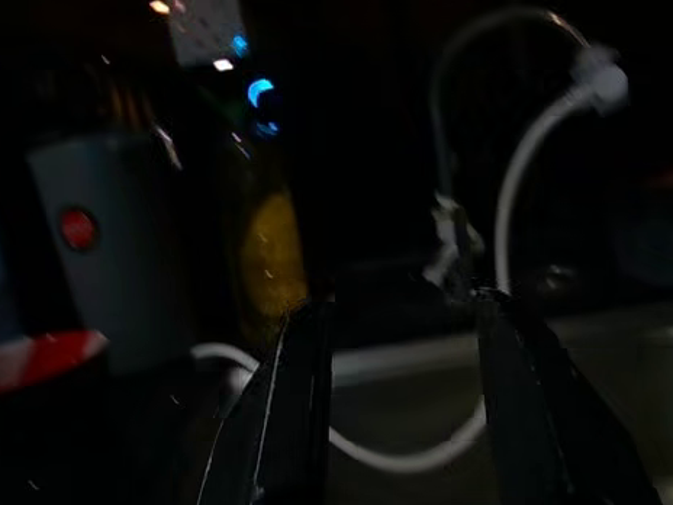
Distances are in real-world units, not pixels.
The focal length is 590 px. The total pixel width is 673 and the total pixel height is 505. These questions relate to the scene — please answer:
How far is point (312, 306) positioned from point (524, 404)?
0.036m

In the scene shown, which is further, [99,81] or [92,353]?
[99,81]

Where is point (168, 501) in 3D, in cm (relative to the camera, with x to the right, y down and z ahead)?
(-12.0, 17.8, 43.6)

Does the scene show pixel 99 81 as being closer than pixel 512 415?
No

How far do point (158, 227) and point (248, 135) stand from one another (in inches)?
5.26

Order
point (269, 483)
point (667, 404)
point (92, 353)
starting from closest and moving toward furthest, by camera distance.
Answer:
point (269, 483) → point (92, 353) → point (667, 404)

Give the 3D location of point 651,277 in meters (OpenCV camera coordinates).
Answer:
(0.344, 0.027, 0.630)

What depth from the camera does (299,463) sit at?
69 mm

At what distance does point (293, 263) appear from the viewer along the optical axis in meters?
0.654

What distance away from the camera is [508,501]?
0.082 metres

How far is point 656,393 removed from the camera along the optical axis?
58.9 centimetres

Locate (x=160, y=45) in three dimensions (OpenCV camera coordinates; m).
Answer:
(-0.200, -0.236, 0.664)

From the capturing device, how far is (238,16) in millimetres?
655

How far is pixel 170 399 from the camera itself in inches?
22.00

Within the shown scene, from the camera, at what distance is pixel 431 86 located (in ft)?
1.983

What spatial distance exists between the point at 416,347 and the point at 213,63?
1.276 feet

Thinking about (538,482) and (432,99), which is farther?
(432,99)

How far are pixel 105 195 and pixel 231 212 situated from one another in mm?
130

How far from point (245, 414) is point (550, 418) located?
0.038 metres

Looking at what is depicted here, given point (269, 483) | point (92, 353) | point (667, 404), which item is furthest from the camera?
point (667, 404)

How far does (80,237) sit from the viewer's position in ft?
1.948

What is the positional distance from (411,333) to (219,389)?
20.5 centimetres

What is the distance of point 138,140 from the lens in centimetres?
59.2
